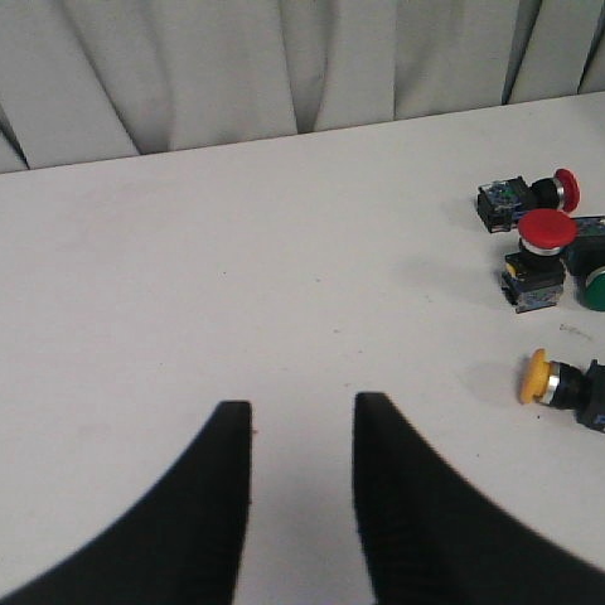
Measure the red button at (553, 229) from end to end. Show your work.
Real size: about 3.8 cm
Opposite edges: (518, 229), (576, 229)
Size in pixels = 576 - 518 = 58 px
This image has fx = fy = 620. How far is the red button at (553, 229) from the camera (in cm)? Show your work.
Distance = focal length * real size / size in pixels = 620 * 3.8 / 58 = 40.6 cm
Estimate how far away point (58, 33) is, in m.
0.51
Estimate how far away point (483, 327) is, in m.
0.46
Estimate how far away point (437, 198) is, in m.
0.56
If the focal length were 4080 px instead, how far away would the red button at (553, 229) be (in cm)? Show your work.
Distance = focal length * real size / size in pixels = 4080 * 3.8 / 58 = 267.3 cm
